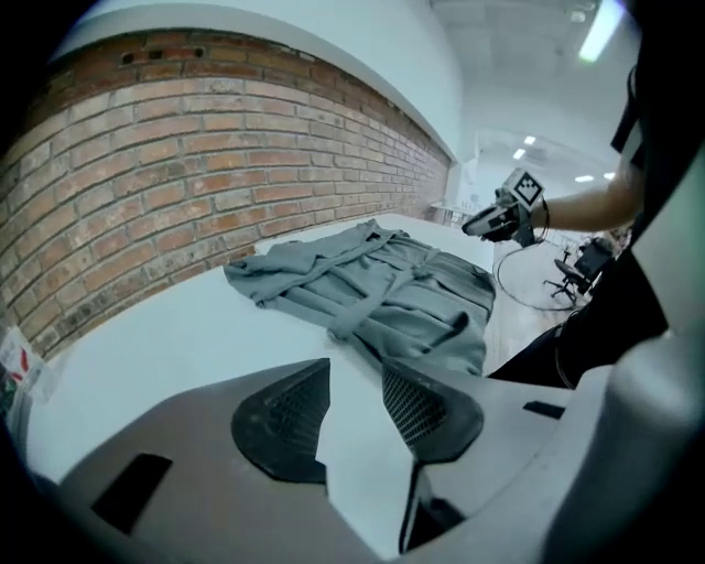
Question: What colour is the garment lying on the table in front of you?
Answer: It is a greyish green.

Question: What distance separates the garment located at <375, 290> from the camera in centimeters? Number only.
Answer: 27

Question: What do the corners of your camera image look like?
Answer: Dark, with black vignetting.

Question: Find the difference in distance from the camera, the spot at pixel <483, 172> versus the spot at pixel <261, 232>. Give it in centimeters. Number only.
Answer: 216

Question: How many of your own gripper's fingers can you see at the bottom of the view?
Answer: I can see two of my gripper's fingers.

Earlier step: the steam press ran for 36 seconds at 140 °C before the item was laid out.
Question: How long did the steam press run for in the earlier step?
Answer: 36 seconds

